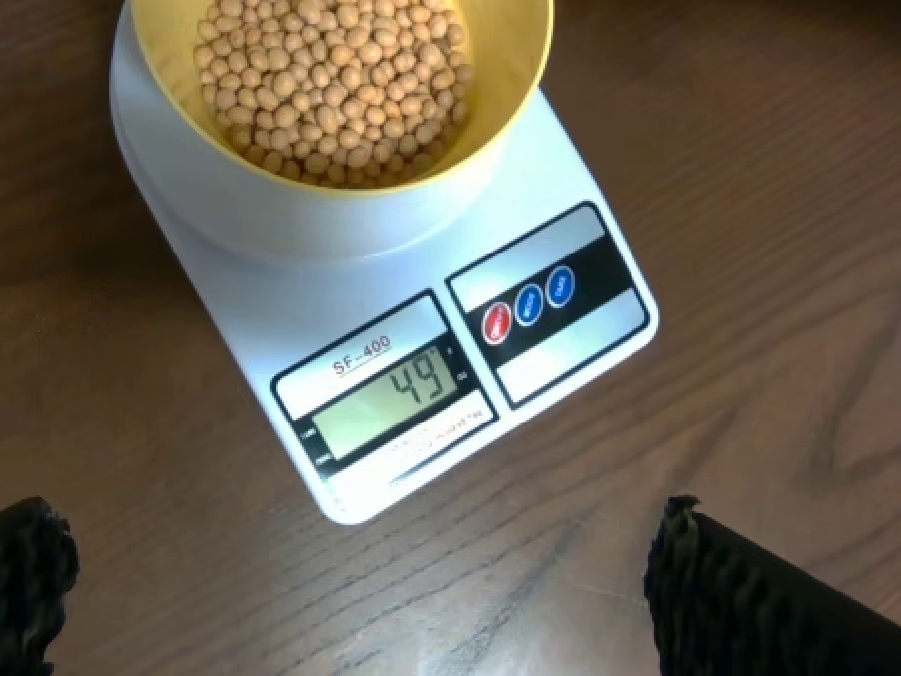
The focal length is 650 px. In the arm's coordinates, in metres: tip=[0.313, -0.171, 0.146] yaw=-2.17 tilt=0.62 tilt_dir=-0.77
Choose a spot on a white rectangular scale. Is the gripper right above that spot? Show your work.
White rectangular scale: pixel (275, 311)
Where the gripper would land: (319, 474)
Error right in the picture ≈ -0.017 m
Error up in the picture ≈ 0.057 m
Picture right, in the arm's axes = (cos(yaw), sin(yaw)) = (cos(-2.17), sin(-2.17)) = (-0.564, -0.826)
Picture up, in the arm's axes = (-sin(yaw), cos(yaw)) = (0.826, -0.564)
Move = error right * picture right + error up * picture up = -0.017 * (-0.564, -0.826) + 0.057 * (0.826, -0.564) = (0.057, -0.018) m
New position = tip + move = (0.313, -0.171) + (0.057, -0.018) = (0.370, -0.189) m
Length of the move = sqrt(0.057^2 + (-0.018)^2) = 0.060 m
Lined up (within 0.02 m)? 0.060 >= 0.02, so no
